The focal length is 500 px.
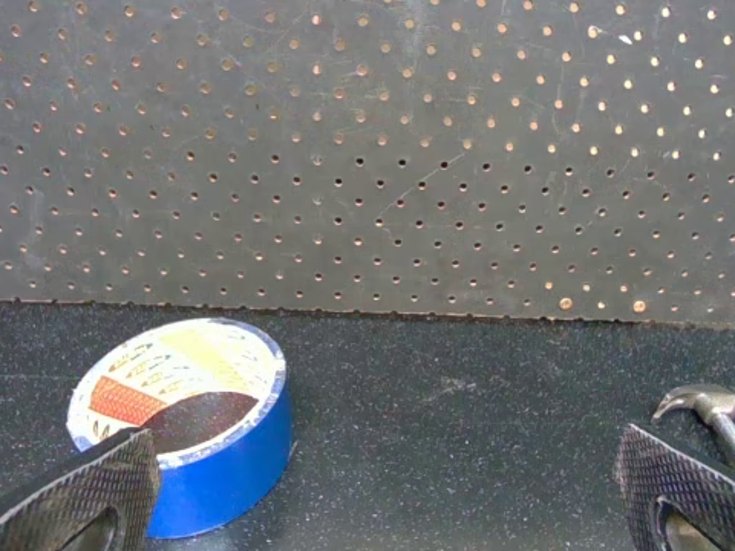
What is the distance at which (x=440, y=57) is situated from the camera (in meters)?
0.279

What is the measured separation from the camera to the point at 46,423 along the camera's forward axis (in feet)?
0.879

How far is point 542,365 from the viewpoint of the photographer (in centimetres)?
30.7

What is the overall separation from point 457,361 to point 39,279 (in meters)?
0.284

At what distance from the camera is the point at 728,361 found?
0.311 meters

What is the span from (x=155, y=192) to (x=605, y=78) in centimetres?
27.6

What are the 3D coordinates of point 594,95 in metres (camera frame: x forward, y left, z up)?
(0.283, -0.131, 0.104)

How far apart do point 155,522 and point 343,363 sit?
130 mm

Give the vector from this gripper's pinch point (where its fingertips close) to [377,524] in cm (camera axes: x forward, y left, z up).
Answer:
(12.4, 0.0, -8.0)

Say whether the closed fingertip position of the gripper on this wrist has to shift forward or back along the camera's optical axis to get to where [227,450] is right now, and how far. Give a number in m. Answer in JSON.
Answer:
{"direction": "forward", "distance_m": 0.103}

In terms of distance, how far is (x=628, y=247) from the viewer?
31.8cm

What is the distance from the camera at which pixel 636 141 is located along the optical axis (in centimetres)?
29.2

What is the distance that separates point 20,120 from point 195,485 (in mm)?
245

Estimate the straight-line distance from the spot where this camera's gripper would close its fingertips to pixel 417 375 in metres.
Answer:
0.204

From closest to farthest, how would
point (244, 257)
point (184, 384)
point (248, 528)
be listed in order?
point (248, 528), point (184, 384), point (244, 257)

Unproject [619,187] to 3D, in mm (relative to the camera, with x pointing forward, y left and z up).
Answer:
(303, -156, 54)

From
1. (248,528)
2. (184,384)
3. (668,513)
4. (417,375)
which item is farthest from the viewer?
(417,375)

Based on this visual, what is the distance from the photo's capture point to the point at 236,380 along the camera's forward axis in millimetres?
272

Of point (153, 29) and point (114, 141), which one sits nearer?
point (153, 29)

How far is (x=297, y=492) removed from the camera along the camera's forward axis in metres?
0.235

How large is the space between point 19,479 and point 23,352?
0.098m

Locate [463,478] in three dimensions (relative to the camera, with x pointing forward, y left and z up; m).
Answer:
(0.242, -0.047, -0.099)

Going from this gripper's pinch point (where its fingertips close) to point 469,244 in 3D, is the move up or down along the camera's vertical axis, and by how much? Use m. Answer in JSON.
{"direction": "up", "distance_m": 0.052}

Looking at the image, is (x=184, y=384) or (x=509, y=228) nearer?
(x=184, y=384)

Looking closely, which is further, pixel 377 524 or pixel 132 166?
pixel 132 166

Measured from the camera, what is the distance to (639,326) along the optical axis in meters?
0.338
